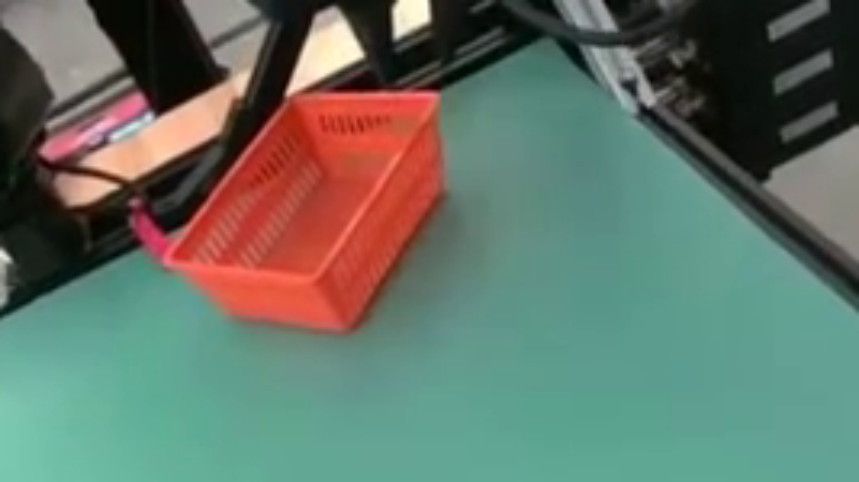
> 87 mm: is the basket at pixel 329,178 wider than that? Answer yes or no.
yes
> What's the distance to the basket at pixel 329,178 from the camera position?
about 649 mm
